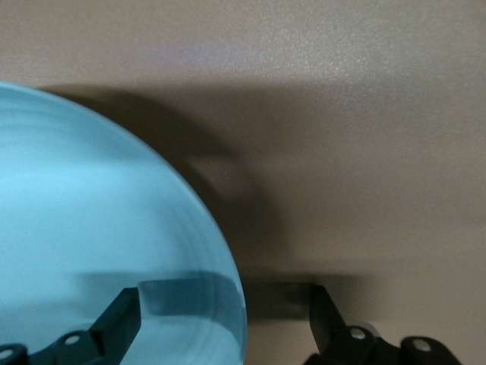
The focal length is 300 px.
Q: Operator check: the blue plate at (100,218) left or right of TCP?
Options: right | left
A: left
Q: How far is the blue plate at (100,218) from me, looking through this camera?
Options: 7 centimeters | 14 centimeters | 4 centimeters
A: 14 centimeters
